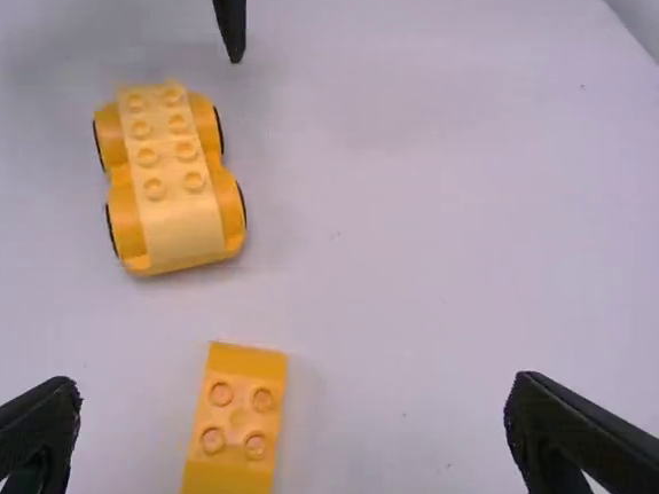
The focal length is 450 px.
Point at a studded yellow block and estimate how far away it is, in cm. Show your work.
Position in the image: (229, 465)
Edge pixels: (195, 423), (277, 433)
Size in pixels = √((277 - 195)² + (433 - 423)²) = 83 px
Actual size ≈ 3.1 cm
Distance = focal length × actual size / size in pixels = 450 × 3.1 / 83 = 16.8 cm
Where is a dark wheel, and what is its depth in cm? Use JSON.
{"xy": [110, 225], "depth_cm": 19.4}
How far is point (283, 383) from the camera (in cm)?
17.9
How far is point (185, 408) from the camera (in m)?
0.188
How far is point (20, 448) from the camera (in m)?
0.075
